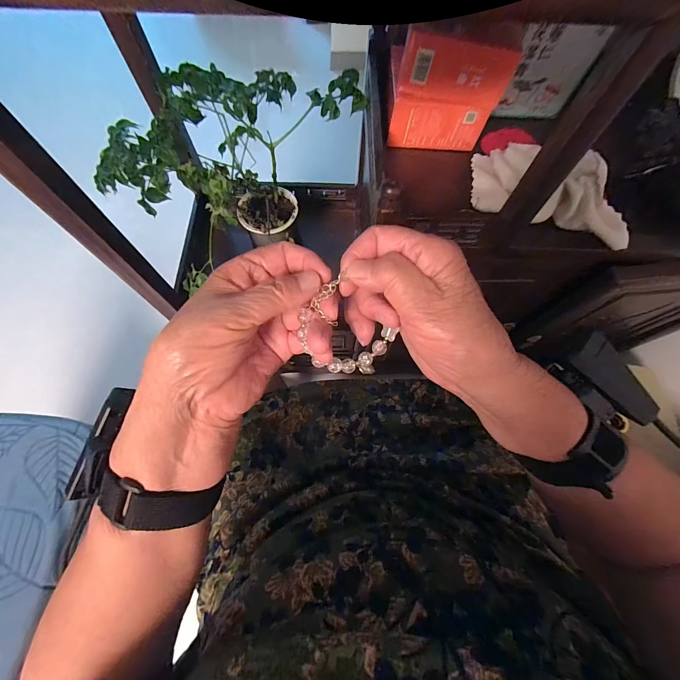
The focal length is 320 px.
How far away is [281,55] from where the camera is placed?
1.74 meters

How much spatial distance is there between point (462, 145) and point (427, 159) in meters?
0.05

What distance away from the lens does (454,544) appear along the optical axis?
23.0 cm

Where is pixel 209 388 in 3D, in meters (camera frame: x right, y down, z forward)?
(-0.070, 0.026, 0.171)

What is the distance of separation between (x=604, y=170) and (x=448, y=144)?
193 mm

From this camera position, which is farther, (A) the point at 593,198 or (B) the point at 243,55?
(B) the point at 243,55

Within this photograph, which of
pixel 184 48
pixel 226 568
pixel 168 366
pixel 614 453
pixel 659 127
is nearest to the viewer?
pixel 168 366

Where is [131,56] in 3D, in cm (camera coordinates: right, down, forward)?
(-29.9, -40.7, 45.5)

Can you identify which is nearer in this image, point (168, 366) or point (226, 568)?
point (168, 366)

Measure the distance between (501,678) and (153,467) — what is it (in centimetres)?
18.5

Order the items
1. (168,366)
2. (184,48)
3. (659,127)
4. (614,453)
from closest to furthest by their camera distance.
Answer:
(168,366), (614,453), (659,127), (184,48)

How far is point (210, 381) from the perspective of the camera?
0.17 meters

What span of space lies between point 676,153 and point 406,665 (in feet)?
2.08

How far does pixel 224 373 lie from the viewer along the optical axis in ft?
0.57

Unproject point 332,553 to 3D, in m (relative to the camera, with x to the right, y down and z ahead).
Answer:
(-0.005, 0.156, 0.232)

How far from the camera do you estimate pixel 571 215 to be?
39.5cm

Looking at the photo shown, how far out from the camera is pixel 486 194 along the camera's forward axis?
16.68 inches

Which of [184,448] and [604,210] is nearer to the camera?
[184,448]

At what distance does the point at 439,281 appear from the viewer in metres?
0.17

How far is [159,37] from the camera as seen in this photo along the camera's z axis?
62.87 inches

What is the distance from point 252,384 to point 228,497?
0.891ft

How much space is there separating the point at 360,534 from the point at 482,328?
0.18 m

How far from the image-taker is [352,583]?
0.691 feet
